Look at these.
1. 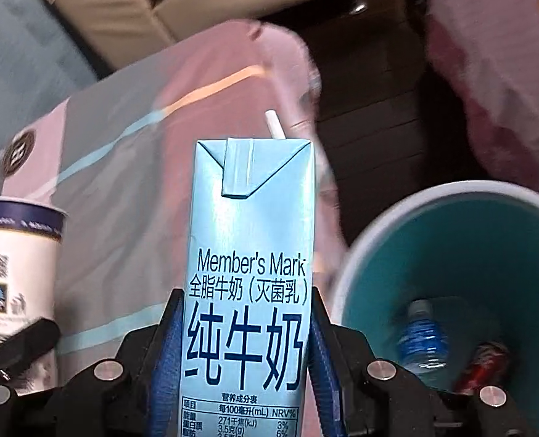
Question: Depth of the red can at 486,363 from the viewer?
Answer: 37.2 cm

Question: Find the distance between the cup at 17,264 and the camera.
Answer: 15.7 cm

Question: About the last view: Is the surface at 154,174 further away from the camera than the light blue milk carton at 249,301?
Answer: yes

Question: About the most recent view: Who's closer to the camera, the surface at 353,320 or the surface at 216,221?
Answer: the surface at 216,221

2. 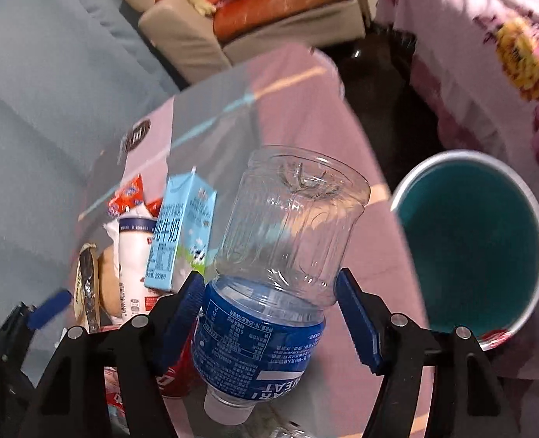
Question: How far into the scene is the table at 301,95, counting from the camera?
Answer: 27.8 cm

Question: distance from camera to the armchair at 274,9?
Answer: 68.5 cm

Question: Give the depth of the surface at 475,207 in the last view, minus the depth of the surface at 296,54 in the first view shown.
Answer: -26.0 cm

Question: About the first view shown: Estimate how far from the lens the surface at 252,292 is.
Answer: 10.4 cm

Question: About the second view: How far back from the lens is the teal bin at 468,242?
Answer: 32.4 cm

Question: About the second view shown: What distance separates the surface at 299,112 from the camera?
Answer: 26.7 cm

